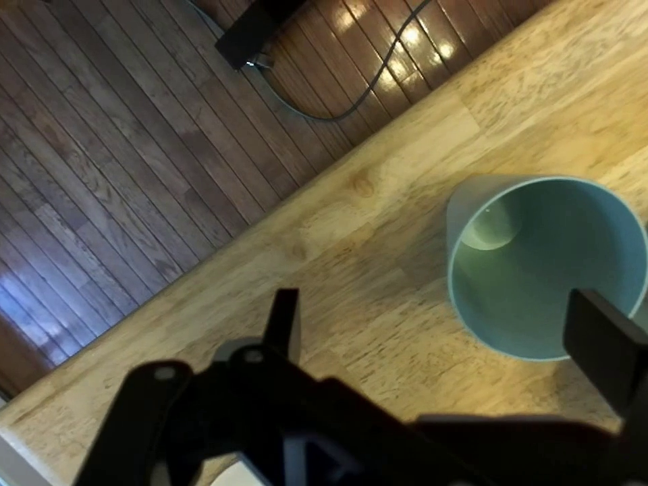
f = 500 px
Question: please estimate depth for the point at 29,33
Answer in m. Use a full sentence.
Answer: The z-distance from the camera to the point at 29,33 is 1.255 meters.

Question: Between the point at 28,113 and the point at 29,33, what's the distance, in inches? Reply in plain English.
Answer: Straight-line distance, the point at 28,113 to the point at 29,33: 7.7 inches.

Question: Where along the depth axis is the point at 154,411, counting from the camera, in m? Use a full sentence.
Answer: Looking through the camera, the point at 154,411 is about 0.096 meters away.

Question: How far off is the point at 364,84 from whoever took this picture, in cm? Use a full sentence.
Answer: The z-distance from the camera to the point at 364,84 is 121.5 centimeters.

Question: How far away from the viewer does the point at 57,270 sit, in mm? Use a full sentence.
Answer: Measured from the camera, the point at 57,270 is 1450 millimeters away.

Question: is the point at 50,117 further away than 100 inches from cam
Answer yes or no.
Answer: No.

